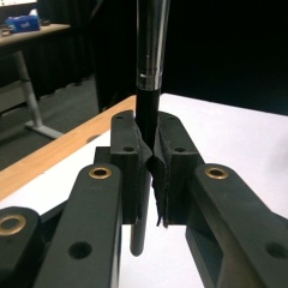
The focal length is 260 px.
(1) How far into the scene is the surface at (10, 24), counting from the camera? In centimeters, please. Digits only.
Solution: 127.9
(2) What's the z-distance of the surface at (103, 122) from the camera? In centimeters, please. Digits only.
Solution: 62.5
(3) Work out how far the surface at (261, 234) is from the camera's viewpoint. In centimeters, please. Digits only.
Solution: 5.6
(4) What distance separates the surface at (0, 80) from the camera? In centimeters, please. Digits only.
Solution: 188.2
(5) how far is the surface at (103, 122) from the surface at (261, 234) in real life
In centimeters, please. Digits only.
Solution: 58.6
